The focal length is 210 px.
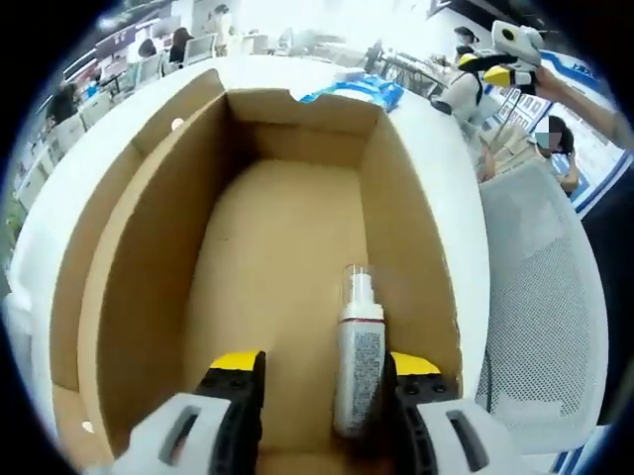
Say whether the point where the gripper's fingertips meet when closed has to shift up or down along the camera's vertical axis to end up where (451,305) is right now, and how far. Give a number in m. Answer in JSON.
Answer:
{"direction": "up", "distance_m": 0.029}

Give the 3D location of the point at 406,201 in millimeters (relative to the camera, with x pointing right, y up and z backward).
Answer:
(53, 37, -126)

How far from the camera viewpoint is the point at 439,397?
60 mm

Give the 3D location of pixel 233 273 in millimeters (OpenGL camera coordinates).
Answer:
(-74, -13, -154)

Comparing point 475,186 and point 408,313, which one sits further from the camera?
point 475,186

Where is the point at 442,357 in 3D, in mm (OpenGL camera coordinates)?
(56, -49, -81)

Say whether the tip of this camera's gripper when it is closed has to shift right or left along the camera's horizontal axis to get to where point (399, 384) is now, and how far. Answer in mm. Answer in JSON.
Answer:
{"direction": "right", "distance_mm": 34}

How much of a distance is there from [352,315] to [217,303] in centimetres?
10.1

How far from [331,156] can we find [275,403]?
237mm

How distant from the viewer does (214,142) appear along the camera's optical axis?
5.88 inches

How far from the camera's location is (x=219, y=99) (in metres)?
0.130

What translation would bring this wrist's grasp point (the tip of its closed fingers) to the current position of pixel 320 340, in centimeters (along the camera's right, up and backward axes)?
(-0.2, -1.1, -2.0)

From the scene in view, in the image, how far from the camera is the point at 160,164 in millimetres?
91

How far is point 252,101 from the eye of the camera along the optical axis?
5.64 inches

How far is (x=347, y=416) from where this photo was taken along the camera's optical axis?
0.090 meters

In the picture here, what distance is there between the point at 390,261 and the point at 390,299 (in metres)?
0.026

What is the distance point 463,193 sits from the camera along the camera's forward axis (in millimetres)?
274

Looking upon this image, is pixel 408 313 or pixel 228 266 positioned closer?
pixel 408 313

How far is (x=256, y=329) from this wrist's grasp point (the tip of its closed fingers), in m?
0.051

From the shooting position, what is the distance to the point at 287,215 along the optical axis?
0.610ft

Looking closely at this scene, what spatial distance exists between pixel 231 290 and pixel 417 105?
2.183 ft

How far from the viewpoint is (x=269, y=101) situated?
147mm

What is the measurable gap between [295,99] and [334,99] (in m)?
0.035

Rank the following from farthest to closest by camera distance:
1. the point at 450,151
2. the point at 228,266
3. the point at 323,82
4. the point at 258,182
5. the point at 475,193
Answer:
the point at 323,82 > the point at 450,151 > the point at 475,193 > the point at 258,182 > the point at 228,266

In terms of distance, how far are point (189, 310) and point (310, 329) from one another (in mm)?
97

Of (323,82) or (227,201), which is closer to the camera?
(227,201)

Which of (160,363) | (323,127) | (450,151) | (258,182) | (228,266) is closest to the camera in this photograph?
(160,363)
